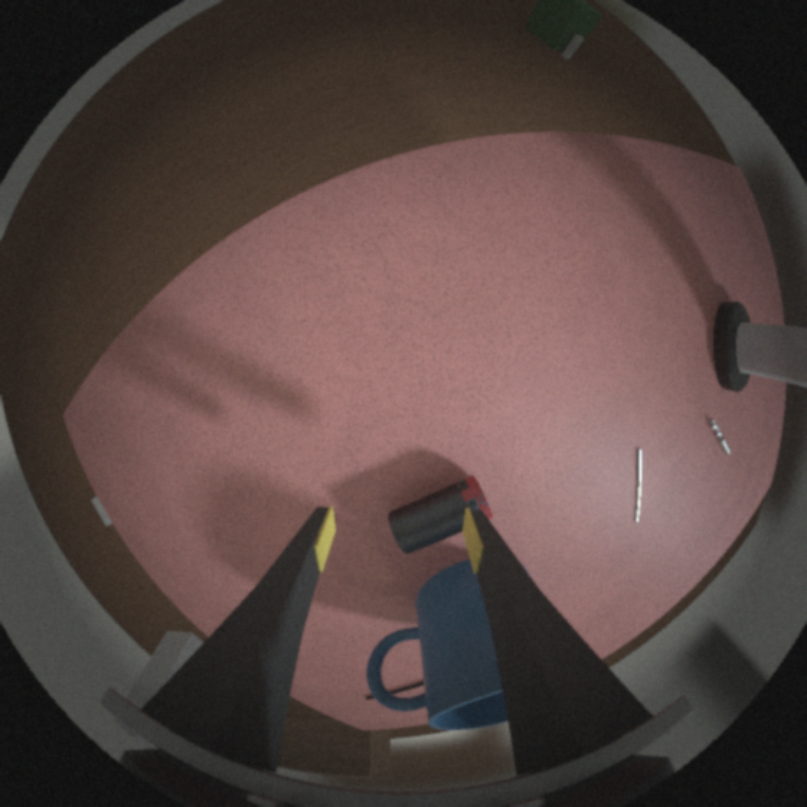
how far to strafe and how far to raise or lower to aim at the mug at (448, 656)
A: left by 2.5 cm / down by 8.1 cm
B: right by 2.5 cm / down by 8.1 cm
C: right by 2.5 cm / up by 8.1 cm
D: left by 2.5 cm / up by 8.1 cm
B
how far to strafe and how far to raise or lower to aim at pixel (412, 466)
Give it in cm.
Right by 0.7 cm / up by 0.1 cm.
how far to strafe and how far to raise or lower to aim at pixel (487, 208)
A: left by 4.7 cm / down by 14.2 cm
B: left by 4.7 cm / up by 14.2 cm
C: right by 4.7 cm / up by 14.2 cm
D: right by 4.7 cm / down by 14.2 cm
C
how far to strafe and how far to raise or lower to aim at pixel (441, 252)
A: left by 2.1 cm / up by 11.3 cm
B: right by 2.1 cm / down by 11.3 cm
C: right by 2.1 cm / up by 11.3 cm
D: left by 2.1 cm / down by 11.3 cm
C
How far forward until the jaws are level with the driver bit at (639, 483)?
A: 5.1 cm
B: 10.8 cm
A
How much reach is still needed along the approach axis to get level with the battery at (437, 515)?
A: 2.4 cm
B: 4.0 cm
A
